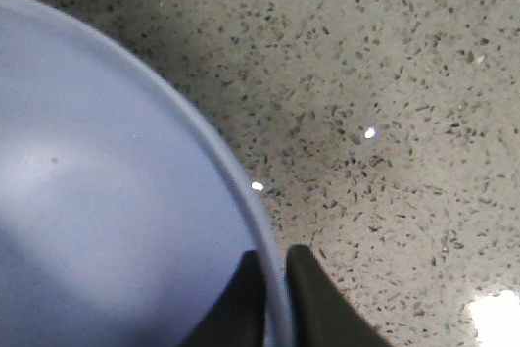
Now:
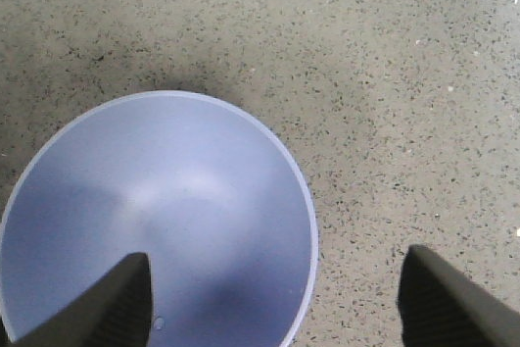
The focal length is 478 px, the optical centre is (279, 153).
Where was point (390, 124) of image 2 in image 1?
[445, 10]
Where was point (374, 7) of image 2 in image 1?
out of view
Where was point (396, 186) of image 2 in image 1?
[453, 129]
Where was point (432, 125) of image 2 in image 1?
out of view
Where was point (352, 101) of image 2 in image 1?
out of view
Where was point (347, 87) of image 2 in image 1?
out of view
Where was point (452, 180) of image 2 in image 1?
out of view
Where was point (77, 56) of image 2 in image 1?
out of view
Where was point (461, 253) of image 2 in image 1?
out of view
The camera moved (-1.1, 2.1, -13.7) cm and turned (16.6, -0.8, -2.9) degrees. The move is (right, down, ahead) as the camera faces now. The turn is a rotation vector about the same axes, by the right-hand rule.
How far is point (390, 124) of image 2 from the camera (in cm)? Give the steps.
Match in image 1: (445, 10)
Lens distortion: small
Without the rotation = (445, 10) rotated by (-16.6, 0.8, 2.9) degrees = (449, 160)
Shift in x = 449 - 390 = 59 px
Pixels from centre = 449 - 279 = 170 px
Depth = (focal length × move right - pixels from centre × move ahead) / shift = (478 × (-1.1) - 170 × (-13.7)) / 59 = (-525.8 - (-2329)) / 59 = 1803.2 / 59 = 30.6 cm
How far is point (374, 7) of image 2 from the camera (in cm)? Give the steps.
Match in image 1: out of view, so can't triangulate
Estimated depth ≈ 32.9 cm
